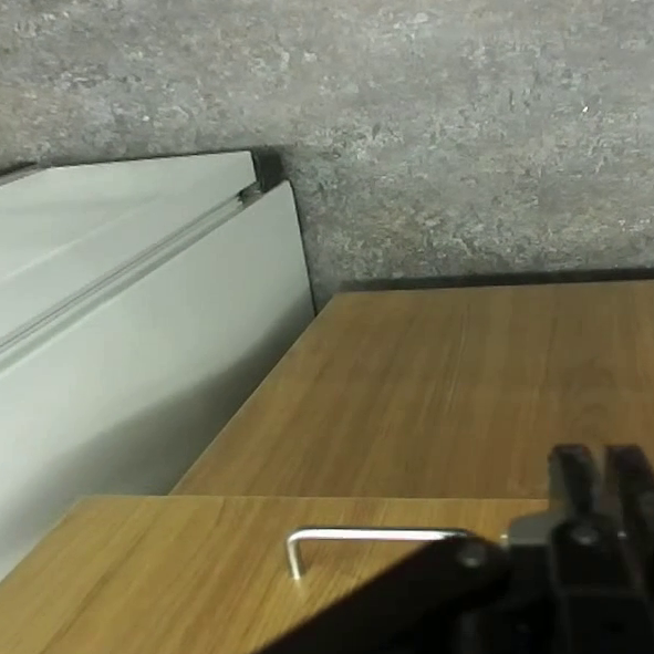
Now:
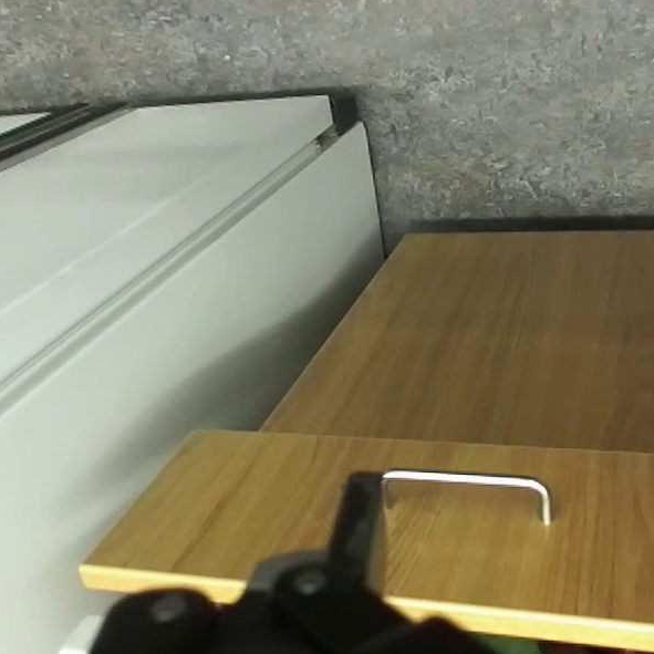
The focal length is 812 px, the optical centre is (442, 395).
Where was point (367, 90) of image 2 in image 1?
[293, 149]
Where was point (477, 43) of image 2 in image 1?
[404, 100]
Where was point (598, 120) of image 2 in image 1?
[529, 175]
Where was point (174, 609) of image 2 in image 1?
on the gripper
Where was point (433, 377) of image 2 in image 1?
[361, 434]
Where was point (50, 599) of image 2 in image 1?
out of view
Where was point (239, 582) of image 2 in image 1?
out of view
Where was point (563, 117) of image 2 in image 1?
[494, 173]
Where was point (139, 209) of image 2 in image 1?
[30, 256]
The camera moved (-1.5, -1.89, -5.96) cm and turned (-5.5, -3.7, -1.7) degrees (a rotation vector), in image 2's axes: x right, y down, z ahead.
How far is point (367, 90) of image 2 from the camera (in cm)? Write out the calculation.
Same point in image 1: (293, 149)
Lens distortion: small
With the camera's turn undone = (293, 149) rotated by (5.5, 3.7, 1.7) degrees = (351, 60)
Parallax in y = 60 - 90 = -30 px
Pixels from centre = 60 - 395 = -335 px
Depth = (focal length * move down - pixels from centre * move ahead) / parallax = (812 * (-1.89) - (-335) * (-5.96)) / (-30) = (-1534.68 - 1996.6) / (-30) = -3531.28 / (-30) = 117.7 cm
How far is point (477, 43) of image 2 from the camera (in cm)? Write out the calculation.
Same point in image 1: (404, 100)
Lens distortion: small
With the camera's turn undone = (404, 100) rotated by (5.5, 3.7, 1.7) degrees = (466, 8)
Parallax in y = 8 - 43 = -35 px
Pixels from centre = 8 - 395 = -387 px
Depth = (focal length * move down - pixels from centre * move ahead) / parallax = (812 * (-1.89) - (-387) * (-5.96)) / (-35) = (-1534.68 - 2306.52) / (-35) = -3841.2 / (-35) = 109.7 cm
